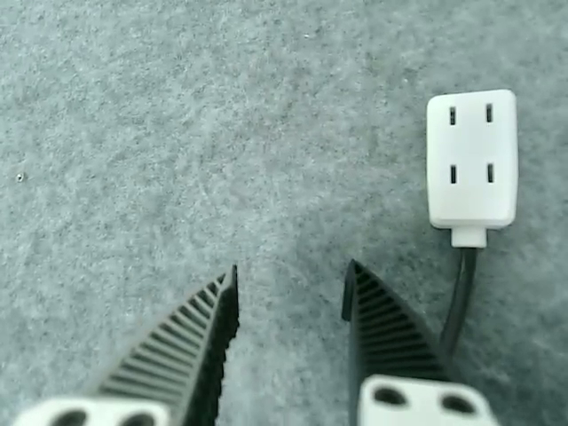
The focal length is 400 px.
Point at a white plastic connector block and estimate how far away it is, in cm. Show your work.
Location: (472, 145)
Endpoints: (472, 92), (472, 247)
Span in the image = 247 − 92 = 155 px
True span ≈ 5.6 cm
Depth = focal length × true span ÷ span in the image = 400 × 5.6 ÷ 155 = 14.5 cm
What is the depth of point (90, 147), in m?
0.220
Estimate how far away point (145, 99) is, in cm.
22.0
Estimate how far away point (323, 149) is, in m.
0.183
